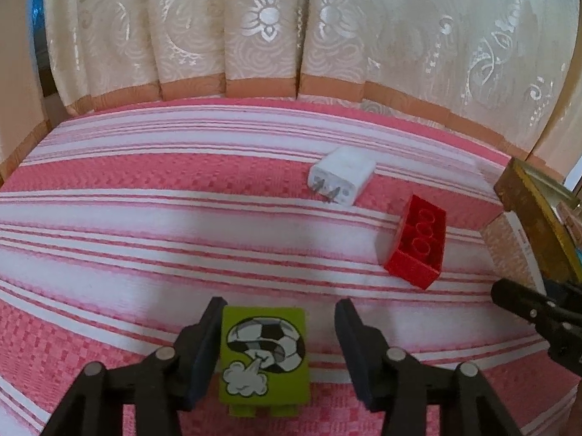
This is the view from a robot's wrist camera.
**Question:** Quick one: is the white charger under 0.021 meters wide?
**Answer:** Nope.

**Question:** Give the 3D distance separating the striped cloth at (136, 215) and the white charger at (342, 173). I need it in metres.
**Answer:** About 0.147 meters.

